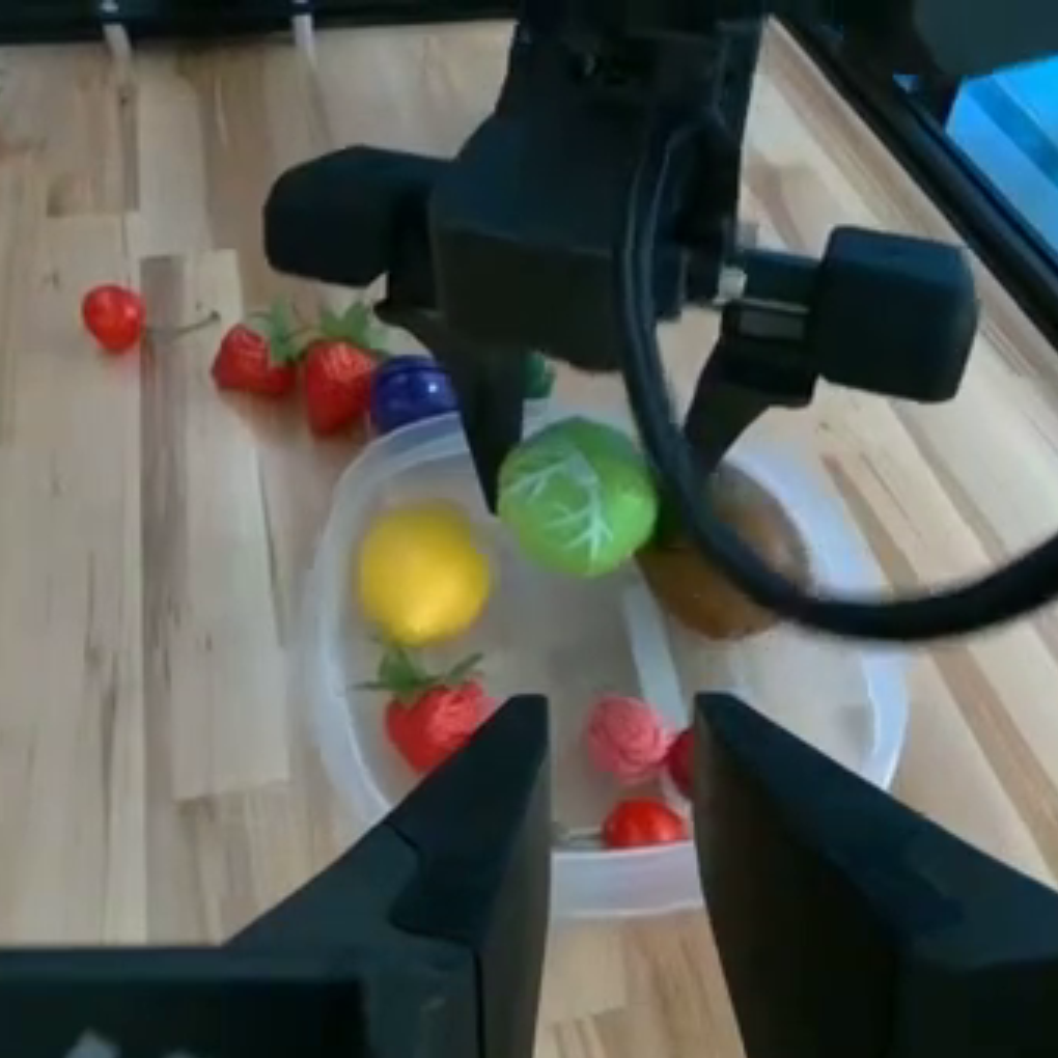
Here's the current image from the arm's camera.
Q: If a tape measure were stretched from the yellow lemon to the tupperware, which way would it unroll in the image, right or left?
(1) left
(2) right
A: (2)
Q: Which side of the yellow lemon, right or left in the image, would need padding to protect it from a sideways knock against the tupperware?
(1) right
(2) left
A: (1)
